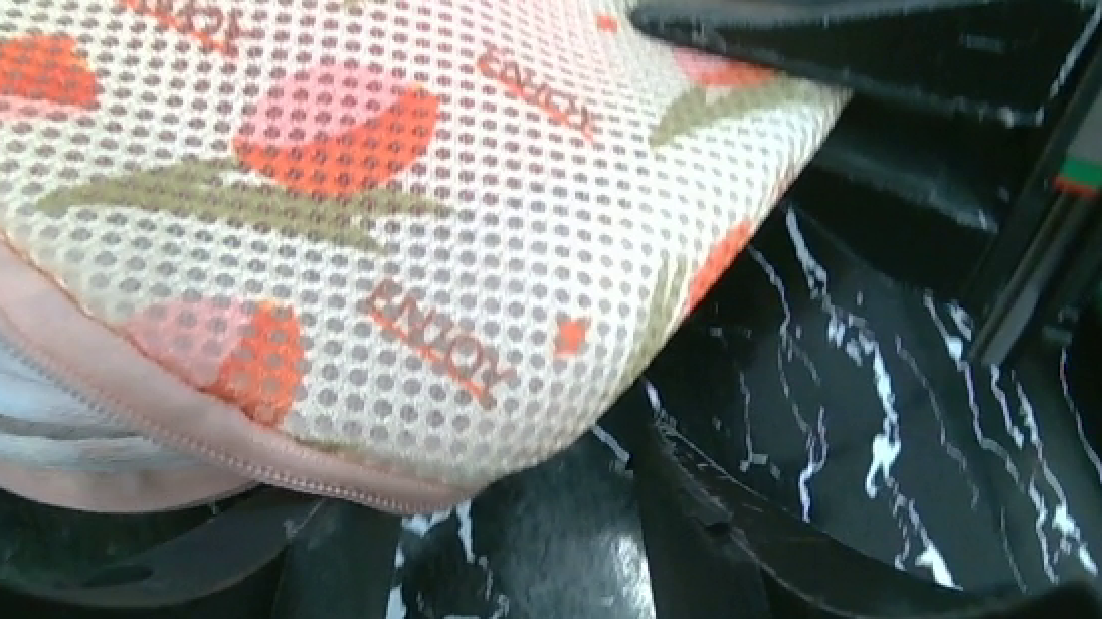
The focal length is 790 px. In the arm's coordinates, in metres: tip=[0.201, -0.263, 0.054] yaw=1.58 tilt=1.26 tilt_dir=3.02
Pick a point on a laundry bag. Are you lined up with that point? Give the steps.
Laundry bag: at (298, 171)
Where the gripper would land if lowered straight down: (521, 446)
Gap right in the image ≈ -0.049 m
Gap up in the image ≈ 0.026 m
Image right, in the arm's axes = (cos(yaw), sin(yaw)) = (cos(1.58), sin(1.58)) = (-0.009, 1.000)
Image up, in the arm's axes = (-sin(yaw), cos(yaw)) = (-1.000, -0.009)
Move = gap right × image right + gap up × image up = -0.049 × (-0.009, 1.000) + 0.026 × (-1.000, -0.009) = (-0.026, -0.049) m
Goal = tip + move = (0.201, -0.263) + (-0.026, -0.049) = (0.175, -0.312) m
Distance to move = √((-0.026)² + (-0.049)²) = 0.055 m
Lined up (within 0.02 m)? 0.055 ≥ 0.02, so no
